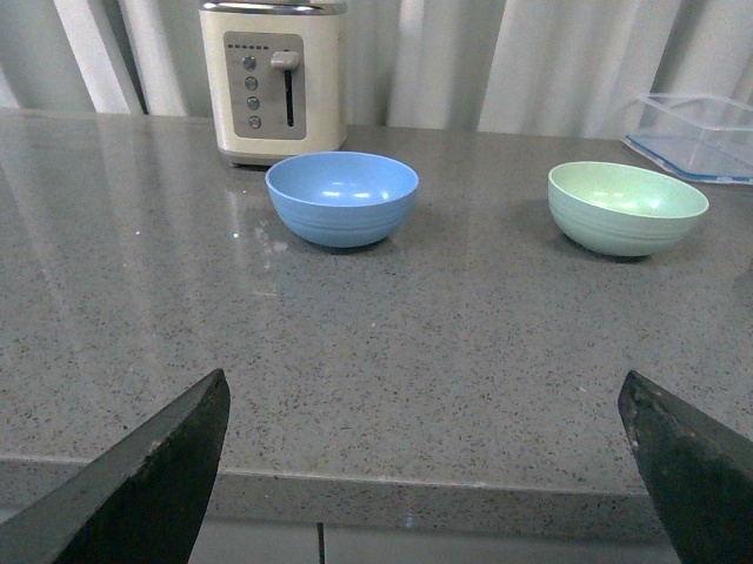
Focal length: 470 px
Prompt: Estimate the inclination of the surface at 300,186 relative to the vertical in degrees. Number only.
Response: 27

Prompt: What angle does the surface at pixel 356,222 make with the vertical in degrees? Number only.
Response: 10

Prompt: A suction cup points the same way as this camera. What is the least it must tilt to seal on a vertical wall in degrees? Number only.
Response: 31

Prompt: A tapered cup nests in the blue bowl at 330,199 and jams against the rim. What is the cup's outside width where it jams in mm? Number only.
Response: 128

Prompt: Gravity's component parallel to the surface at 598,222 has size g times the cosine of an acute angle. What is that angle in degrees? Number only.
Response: 20

